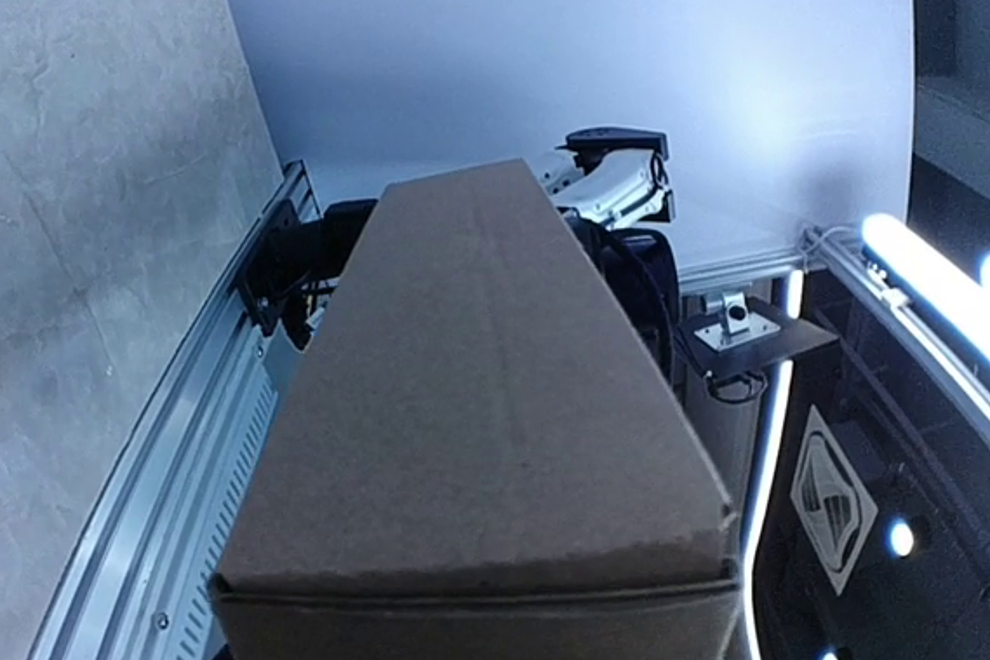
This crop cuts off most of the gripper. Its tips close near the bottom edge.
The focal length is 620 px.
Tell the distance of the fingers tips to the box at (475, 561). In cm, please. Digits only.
5.1
